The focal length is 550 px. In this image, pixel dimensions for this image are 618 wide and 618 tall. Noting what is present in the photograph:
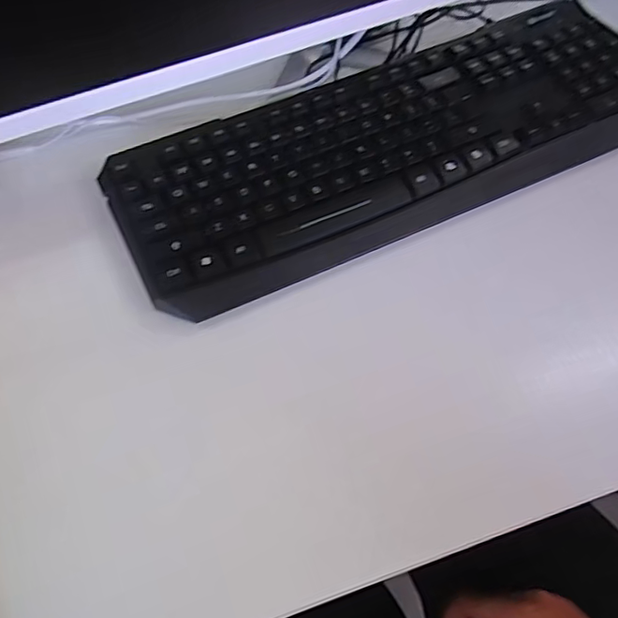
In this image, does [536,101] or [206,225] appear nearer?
[206,225]

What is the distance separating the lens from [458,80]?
44.6 centimetres

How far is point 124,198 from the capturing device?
382 mm

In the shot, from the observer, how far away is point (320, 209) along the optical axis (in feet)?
1.258

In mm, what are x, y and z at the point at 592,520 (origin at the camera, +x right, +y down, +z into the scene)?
(241, 181, 481)

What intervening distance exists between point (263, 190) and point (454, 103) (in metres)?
0.172

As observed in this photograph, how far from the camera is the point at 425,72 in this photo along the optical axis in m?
0.447

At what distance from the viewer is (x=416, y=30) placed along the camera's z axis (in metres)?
0.483

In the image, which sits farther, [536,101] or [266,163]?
[536,101]

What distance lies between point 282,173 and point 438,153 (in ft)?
0.382

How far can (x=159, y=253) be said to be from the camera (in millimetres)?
360

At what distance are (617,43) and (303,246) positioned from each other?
325mm

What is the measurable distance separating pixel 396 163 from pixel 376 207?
0.041 metres

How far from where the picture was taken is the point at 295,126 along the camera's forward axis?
0.415 metres

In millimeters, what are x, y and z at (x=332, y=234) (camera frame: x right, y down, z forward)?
(16, -51, 377)

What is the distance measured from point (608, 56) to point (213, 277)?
37.2cm

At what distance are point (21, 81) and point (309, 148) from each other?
27.1cm

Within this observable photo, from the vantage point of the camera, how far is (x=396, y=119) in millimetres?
421

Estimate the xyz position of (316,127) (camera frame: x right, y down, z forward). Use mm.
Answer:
(5, -137, 415)

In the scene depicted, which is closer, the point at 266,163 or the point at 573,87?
the point at 266,163

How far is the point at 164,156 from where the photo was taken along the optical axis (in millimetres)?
398
